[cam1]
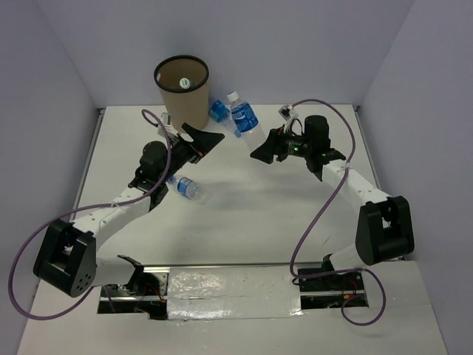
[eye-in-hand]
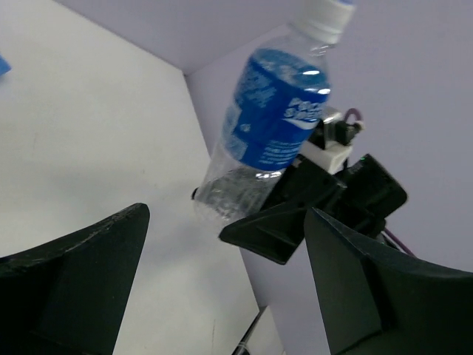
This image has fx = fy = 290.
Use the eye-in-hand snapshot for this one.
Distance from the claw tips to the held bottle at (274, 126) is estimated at 7.2 cm.
